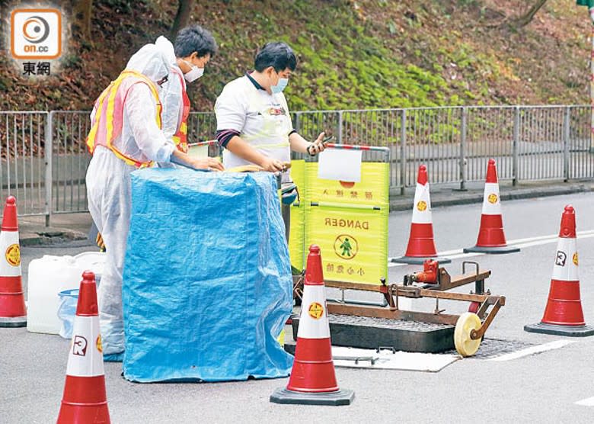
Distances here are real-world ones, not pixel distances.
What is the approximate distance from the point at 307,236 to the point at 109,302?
3095mm

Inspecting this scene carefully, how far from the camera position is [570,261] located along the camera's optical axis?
11.9m

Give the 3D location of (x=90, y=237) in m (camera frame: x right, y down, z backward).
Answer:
(-1.36, 0.17, -11.46)

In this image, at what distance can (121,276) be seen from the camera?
1061cm

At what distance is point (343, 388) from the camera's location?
31.4ft

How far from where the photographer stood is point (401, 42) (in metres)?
39.7

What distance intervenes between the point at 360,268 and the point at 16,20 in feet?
56.1

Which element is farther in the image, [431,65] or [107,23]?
[431,65]

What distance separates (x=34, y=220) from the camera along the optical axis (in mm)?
20337

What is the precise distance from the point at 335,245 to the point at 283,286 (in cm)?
335

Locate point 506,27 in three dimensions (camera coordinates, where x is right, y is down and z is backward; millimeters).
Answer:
(5358, -4734, -44573)

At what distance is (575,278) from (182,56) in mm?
3096

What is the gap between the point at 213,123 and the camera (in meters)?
22.2

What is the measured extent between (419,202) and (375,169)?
310 cm

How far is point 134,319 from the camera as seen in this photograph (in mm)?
9800

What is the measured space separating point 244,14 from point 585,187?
10564 millimetres

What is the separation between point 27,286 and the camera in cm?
1473

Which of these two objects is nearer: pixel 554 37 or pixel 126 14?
pixel 126 14

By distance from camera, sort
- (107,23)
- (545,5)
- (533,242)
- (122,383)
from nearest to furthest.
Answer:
(122,383) → (533,242) → (107,23) → (545,5)

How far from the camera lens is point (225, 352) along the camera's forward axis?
976 cm

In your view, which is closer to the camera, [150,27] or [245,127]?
[245,127]

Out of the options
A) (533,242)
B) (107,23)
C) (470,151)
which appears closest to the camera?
(533,242)

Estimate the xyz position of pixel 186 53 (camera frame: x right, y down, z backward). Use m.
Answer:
(-0.76, -1.09, -11.94)
